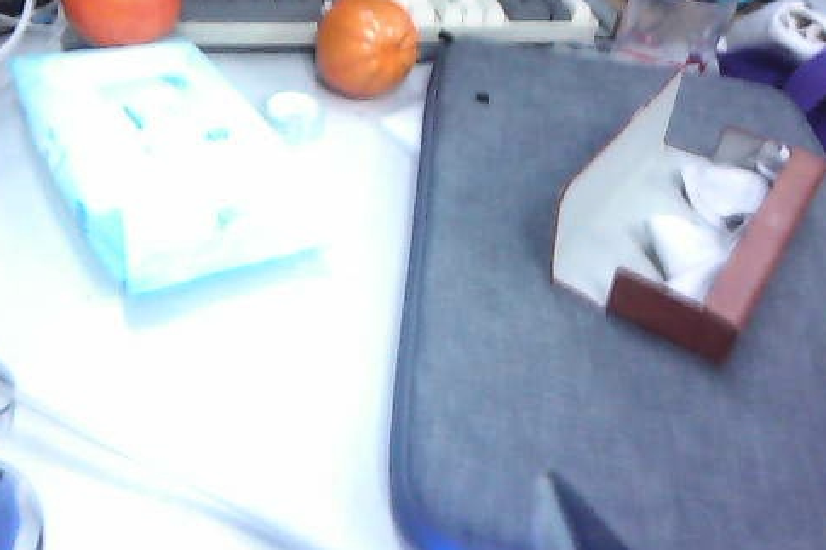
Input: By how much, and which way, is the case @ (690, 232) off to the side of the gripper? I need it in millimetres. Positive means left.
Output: -195
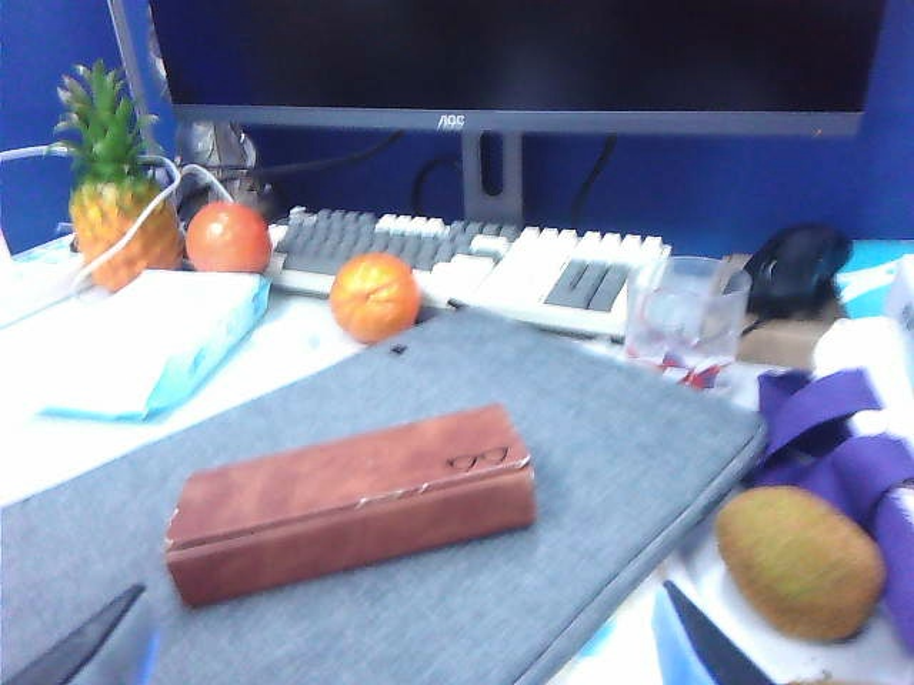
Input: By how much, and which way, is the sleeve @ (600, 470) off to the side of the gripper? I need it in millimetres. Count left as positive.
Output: -76
